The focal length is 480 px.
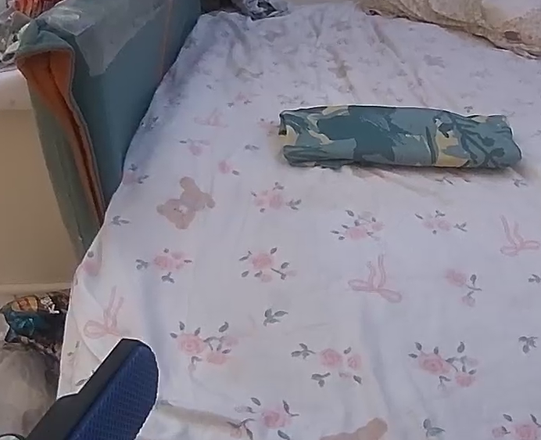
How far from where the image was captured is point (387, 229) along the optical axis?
1.618ft

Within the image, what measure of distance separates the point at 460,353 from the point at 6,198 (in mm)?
748

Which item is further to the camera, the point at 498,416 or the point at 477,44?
the point at 477,44

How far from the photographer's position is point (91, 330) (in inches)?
14.67

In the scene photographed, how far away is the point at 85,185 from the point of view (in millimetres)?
489

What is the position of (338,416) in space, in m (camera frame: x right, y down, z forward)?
(0.044, 0.138, 0.317)

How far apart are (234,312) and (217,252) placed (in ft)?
0.27

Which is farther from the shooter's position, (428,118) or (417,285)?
(428,118)

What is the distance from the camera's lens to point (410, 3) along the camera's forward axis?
4.001 feet

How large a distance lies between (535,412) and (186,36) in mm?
989

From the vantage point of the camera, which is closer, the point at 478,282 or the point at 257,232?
the point at 478,282

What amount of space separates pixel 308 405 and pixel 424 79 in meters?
0.72

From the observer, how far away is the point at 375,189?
544 millimetres

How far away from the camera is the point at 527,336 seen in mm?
364

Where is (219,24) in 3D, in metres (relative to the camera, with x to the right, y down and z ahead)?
(-0.142, -0.486, 1.144)

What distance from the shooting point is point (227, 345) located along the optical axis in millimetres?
373

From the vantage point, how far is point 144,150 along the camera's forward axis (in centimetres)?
57.1

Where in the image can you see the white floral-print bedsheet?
[356,330]
